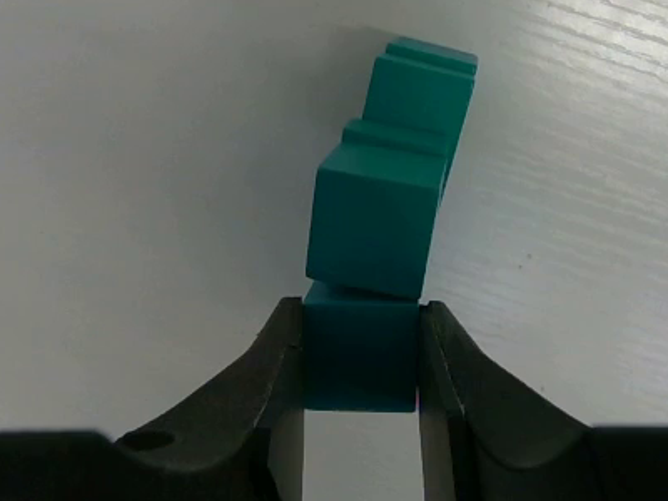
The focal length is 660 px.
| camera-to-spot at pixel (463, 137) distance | 196 millimetres. |
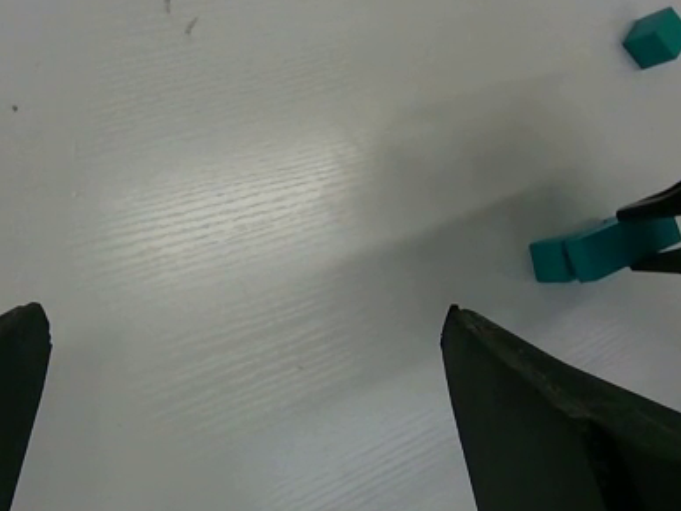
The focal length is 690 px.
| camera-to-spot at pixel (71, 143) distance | 305 millimetres. |
